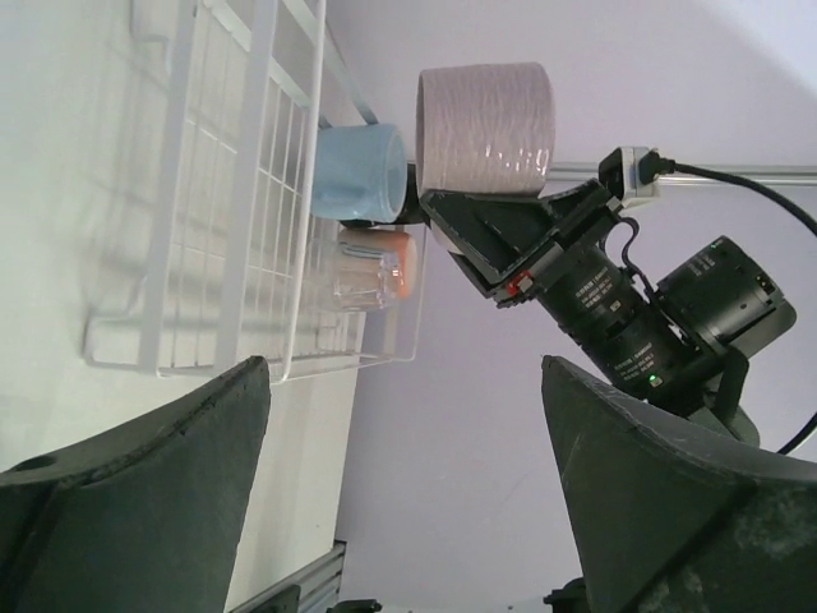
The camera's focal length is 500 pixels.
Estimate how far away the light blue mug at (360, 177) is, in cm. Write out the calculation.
Actual size ≈ 9.6 cm
Edge pixels: (357, 219), (364, 126)
Size in pixels = sqrt((364 - 357)^2 + (219 - 126)^2) = 93 px
Distance = focal length * actual size / size in pixels = 500 * 9.6 / 93 = 51.6 cm
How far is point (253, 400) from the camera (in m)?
0.132
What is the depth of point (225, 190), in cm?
44.9
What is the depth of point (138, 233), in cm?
35.0
